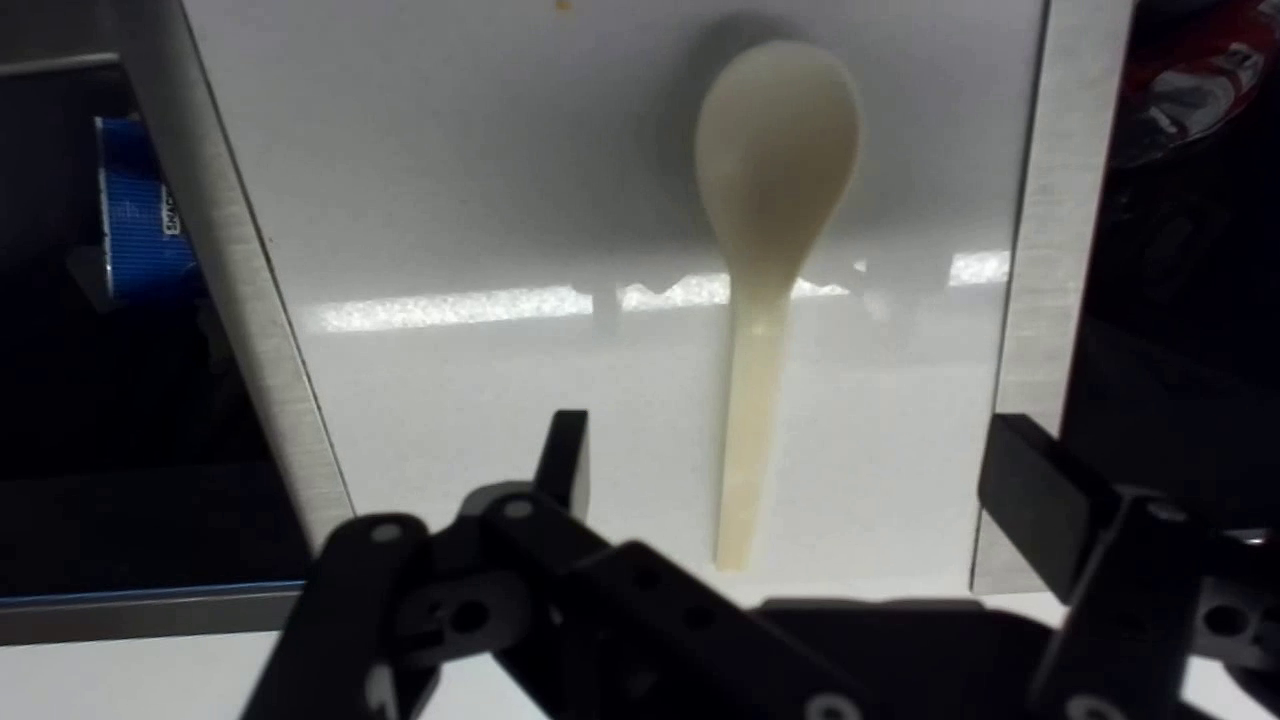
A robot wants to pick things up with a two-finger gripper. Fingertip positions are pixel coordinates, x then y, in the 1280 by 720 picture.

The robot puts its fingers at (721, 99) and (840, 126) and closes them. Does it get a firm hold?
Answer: No

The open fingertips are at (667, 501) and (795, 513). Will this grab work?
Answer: No

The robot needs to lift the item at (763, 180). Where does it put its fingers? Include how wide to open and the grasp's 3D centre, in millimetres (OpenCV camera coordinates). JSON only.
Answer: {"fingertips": [[680, 299], [830, 306]], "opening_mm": 36, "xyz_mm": [26, -14, 177]}

